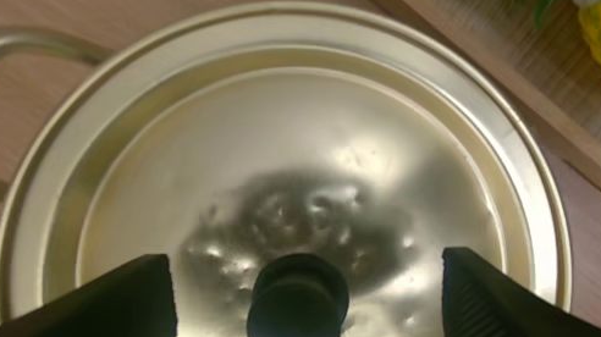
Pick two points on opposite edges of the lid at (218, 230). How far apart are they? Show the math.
True span ≈ 16.3 cm
Edges: (0, 230), (567, 230)
Apparent span = 567 - 0 = 567 px
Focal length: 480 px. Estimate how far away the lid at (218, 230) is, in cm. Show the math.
Depth = focal length · true span / apparent span = 480 · 16.3 / 567 = 13.8 cm
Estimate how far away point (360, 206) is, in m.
0.14
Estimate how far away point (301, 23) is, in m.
0.13
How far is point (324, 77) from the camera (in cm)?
14.3
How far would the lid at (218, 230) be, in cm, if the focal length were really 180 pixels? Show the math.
Depth = focal length · true span / apparent span = 180 · 16.3 / 567 = 5.2 cm
